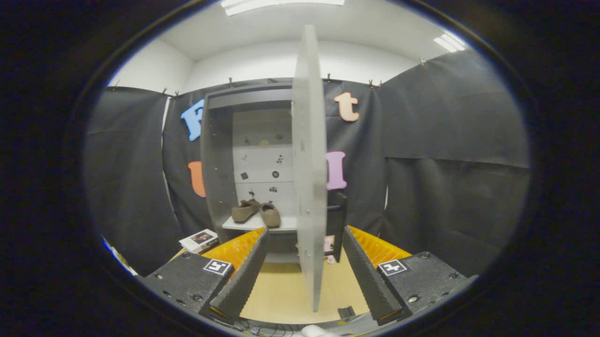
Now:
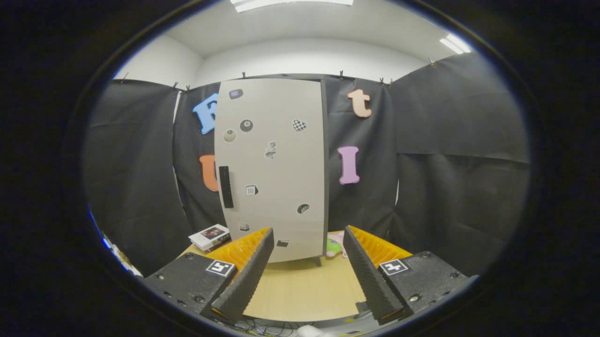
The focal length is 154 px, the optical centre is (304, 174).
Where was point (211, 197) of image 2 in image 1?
[200, 203]
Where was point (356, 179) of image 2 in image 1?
[343, 184]
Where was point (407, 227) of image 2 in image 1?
[396, 231]
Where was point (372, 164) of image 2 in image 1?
[360, 168]
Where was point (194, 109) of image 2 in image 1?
[182, 116]
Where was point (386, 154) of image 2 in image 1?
[373, 158]
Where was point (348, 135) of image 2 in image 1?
[335, 139]
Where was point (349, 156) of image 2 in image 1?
[335, 161]
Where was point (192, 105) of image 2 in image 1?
[181, 111]
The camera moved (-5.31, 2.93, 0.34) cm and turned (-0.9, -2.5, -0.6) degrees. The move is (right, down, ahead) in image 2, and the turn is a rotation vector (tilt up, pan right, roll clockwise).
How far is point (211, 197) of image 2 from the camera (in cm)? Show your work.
Same point in image 1: (200, 203)
Lens distortion: too large to triangulate
Depth by eye ≈ 97.0 cm
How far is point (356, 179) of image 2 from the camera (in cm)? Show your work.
Same point in image 1: (343, 184)
Lens distortion: small
Without the rotation = (343, 184) rotated by (0.9, 2.5, 0.6) degrees = (350, 182)
Shift in x = 350 − 356 = -6 px, too small to triangulate
Depth by eye ≈ 116.2 cm
